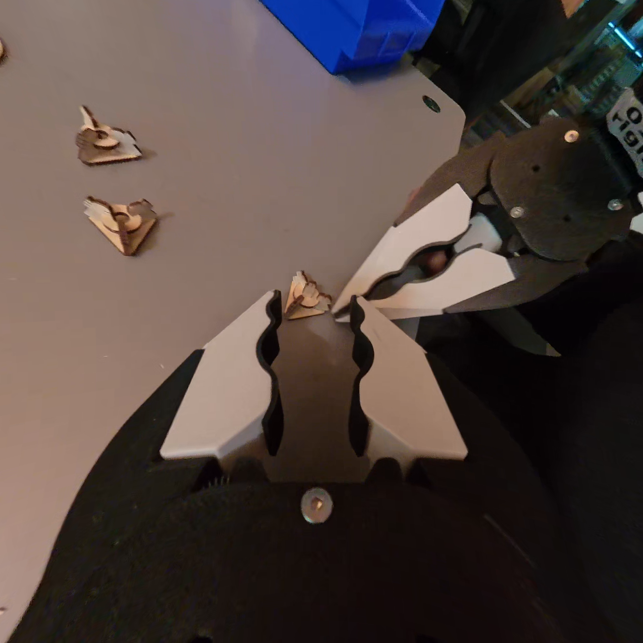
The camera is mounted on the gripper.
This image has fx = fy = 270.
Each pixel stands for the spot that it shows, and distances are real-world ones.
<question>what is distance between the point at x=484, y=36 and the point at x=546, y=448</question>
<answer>~74.0 inches</answer>
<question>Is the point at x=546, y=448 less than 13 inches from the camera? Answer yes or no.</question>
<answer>yes</answer>
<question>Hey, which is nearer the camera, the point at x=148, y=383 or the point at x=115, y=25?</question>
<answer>the point at x=148, y=383</answer>
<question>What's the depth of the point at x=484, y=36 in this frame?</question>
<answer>~49.4 inches</answer>
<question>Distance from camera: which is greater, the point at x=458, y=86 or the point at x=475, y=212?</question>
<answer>the point at x=458, y=86</answer>
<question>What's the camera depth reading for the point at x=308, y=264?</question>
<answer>~7.8 inches</answer>
